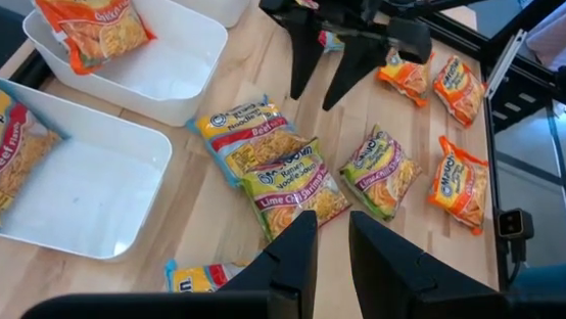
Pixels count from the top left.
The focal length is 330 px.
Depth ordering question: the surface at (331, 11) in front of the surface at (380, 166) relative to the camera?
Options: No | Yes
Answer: Yes
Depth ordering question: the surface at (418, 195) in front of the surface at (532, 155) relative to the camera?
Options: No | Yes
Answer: Yes
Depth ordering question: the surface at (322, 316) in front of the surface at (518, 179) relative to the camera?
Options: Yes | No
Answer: Yes
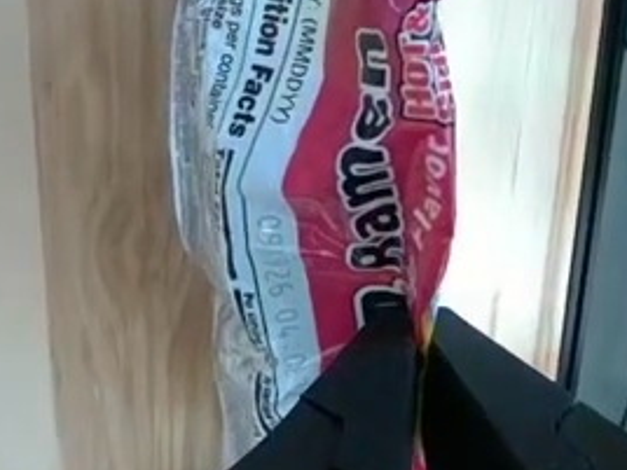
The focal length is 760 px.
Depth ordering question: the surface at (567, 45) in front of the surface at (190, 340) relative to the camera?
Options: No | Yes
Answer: No
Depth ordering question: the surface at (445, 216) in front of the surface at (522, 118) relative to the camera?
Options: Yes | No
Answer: Yes
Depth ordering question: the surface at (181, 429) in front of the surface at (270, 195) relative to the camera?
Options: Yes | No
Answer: No
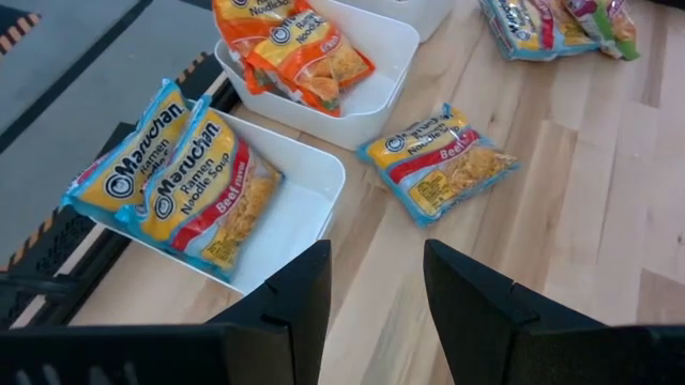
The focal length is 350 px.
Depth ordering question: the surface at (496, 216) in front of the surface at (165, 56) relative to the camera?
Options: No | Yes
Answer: Yes
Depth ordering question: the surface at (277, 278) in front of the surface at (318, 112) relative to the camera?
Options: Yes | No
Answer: Yes
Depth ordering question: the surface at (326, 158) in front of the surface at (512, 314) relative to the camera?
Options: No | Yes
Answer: No
